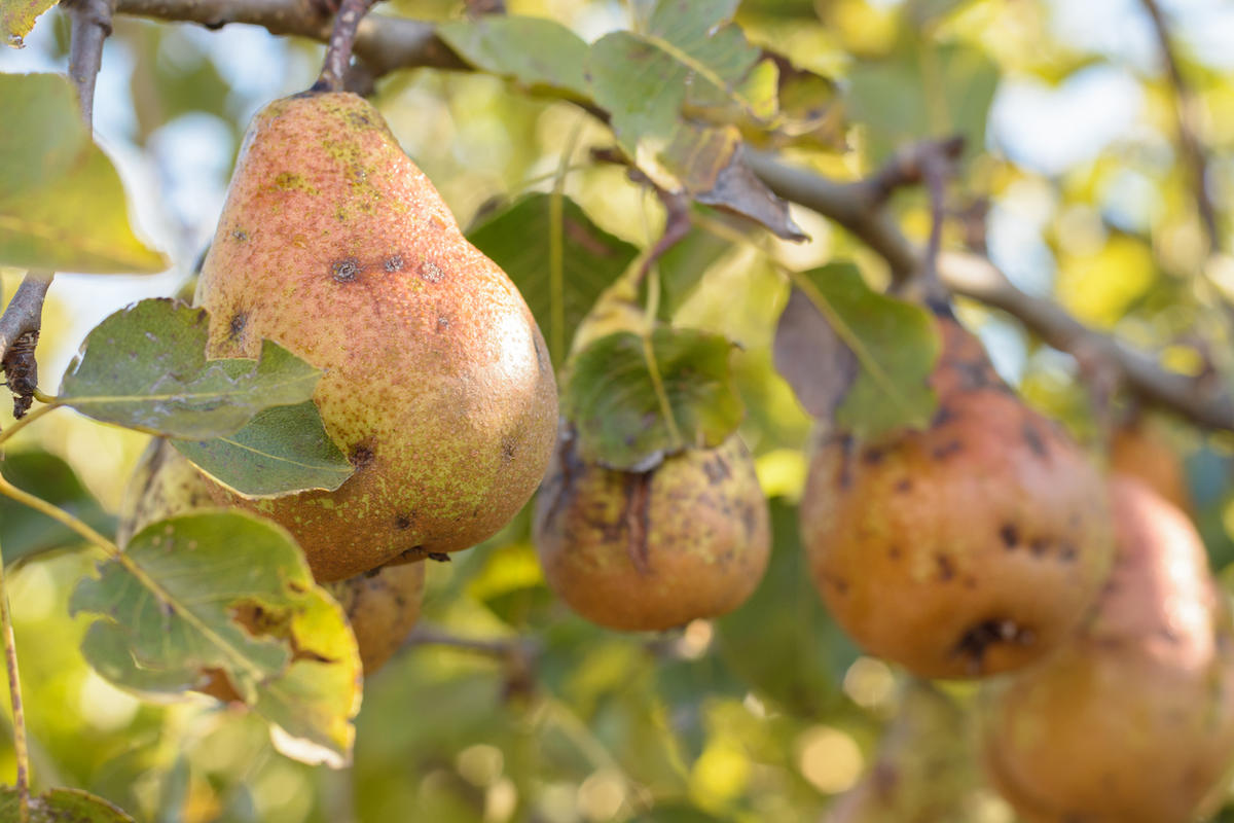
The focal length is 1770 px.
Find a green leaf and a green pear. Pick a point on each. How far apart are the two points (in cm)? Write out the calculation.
Green leaf: at (212, 632), depth ≈ 31.6 cm
Green pear: at (377, 335), depth ≈ 31.9 cm
Offset in the image plane ≈ 6.0 cm
Depth offset = 31.9 - 31.6 = 0.3 cm
Distance = √(offset in the image plane² + depth offset²) = √(6.0² + 0.3²) = 6.0 cm
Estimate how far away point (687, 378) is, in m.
0.425
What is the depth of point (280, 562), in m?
0.310
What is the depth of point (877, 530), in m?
0.477
